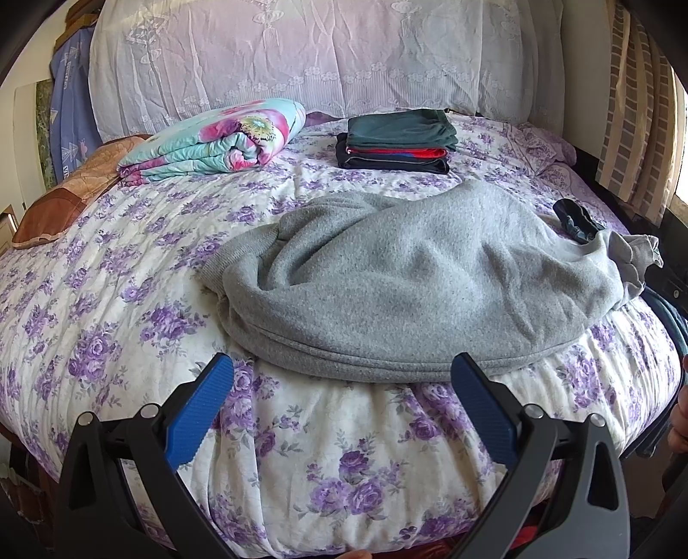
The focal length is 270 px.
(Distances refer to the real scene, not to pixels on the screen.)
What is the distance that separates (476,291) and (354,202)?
136 mm

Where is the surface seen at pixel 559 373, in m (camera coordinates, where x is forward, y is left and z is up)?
(0.158, -0.185, -0.077)

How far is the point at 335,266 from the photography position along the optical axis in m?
0.191

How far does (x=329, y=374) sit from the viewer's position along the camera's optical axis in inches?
6.47

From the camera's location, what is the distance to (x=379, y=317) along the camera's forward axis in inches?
6.85

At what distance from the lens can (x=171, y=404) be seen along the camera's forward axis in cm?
6.7

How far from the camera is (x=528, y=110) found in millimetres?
645

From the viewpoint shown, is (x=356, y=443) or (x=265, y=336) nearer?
(x=356, y=443)

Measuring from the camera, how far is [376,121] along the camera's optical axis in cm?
54.7

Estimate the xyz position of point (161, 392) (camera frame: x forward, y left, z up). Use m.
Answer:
(0.138, 0.123, -0.075)

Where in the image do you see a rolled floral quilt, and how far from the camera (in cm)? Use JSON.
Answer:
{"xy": [215, 142], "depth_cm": 46.4}

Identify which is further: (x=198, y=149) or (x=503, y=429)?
(x=198, y=149)

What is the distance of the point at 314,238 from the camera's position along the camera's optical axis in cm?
20.5

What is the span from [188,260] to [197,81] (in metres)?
0.847

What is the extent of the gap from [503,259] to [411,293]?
115 mm

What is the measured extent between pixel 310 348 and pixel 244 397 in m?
0.058

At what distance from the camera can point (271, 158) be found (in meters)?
0.509

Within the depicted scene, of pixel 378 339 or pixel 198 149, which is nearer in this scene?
pixel 378 339
